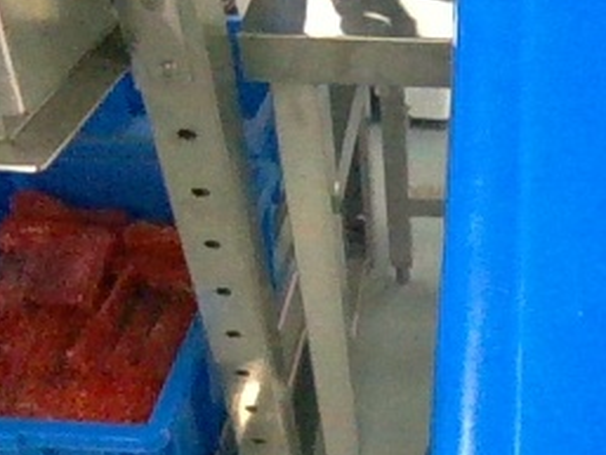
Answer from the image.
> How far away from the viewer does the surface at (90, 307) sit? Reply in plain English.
The surface at (90, 307) appears at a camera distance of 110.0 cm.
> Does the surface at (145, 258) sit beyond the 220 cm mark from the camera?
No.
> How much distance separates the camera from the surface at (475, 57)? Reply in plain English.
The range from the camera to the surface at (475, 57) is 8.4 cm.
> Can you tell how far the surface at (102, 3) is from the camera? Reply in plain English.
The surface at (102, 3) lies at roughly 64.0 cm from the camera.
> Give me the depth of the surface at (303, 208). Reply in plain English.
The z-distance from the camera to the surface at (303, 208) is 85.9 cm.
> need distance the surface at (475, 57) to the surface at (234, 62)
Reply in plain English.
In the real scene, the surface at (475, 57) and the surface at (234, 62) are separated by 67.1 cm, point to point.
